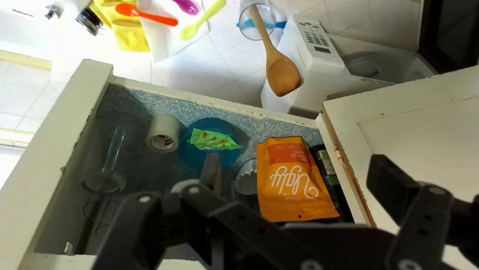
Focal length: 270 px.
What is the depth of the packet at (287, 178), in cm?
54.4
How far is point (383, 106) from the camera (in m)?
0.51
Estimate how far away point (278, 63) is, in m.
0.59
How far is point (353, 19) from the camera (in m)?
0.79
